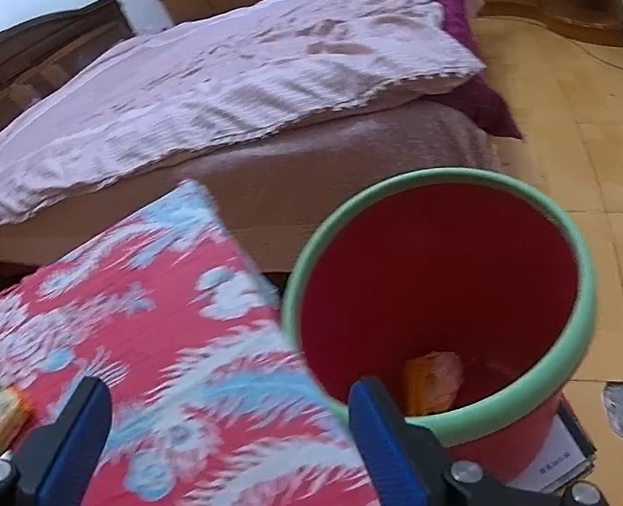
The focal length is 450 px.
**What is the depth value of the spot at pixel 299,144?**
769 millimetres.

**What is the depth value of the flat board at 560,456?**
385 millimetres.

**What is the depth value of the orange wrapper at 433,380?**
473 millimetres.

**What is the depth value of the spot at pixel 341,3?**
1309 millimetres.

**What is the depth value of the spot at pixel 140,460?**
235 millimetres.

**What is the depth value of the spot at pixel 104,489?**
223 millimetres.

